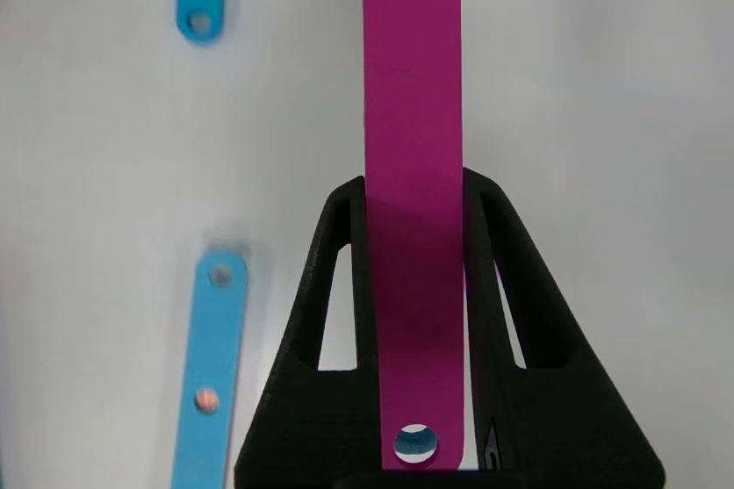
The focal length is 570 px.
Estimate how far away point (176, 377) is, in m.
0.235
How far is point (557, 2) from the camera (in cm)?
25.2
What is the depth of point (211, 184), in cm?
23.6
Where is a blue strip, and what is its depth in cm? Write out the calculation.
Position in the image: (220, 269)
Opposite edges: (183, 382), (233, 388)
Span in pixels = √((233 − 183)² + (388 − 382)²) = 50 px
Real span ≈ 2.0 cm
Depth = focal length × real span ÷ span in pixels = 570 × 2.0 ÷ 50 = 22.8 cm
